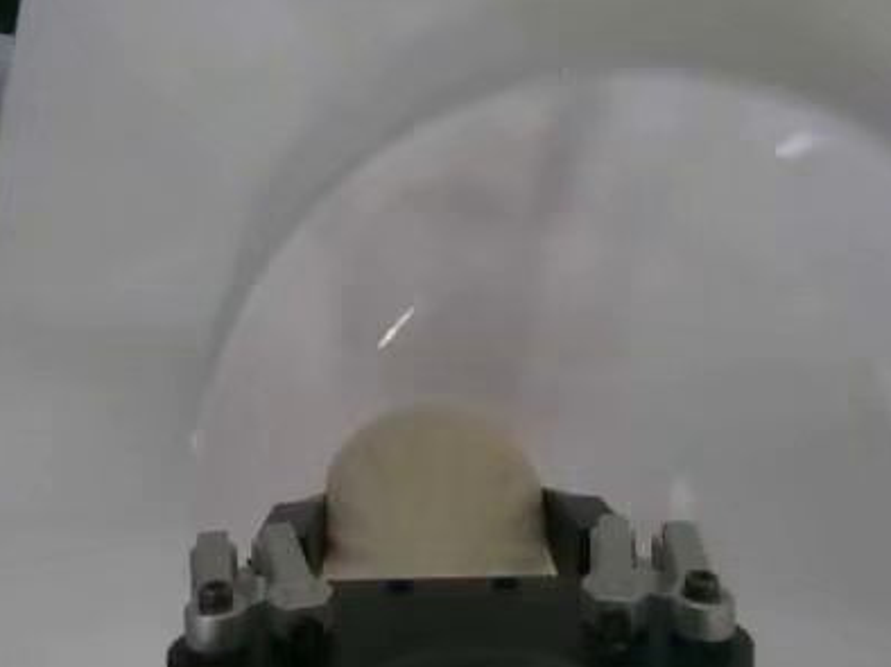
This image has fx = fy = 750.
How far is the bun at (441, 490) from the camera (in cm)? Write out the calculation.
Actual size ≈ 6.7 cm
Opposite edges: (325, 492), (542, 489)
Apparent size = √((542 − 325)² + (492 − 489)²) = 217 px
Distance = focal length × actual size ÷ apparent size = 750 × 6.7 ÷ 217 = 23.2 cm
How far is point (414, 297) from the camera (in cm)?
27.4
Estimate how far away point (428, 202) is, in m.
0.27
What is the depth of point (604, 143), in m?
0.27
